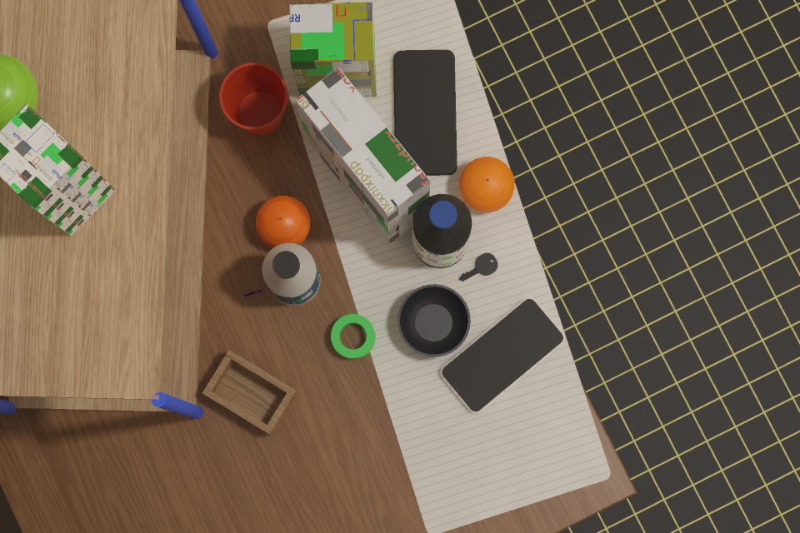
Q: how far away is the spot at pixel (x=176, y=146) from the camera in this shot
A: About 6.7ft.
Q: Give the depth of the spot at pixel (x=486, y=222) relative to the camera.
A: 6.7ft from the camera.
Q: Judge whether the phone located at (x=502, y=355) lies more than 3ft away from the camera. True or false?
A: True.
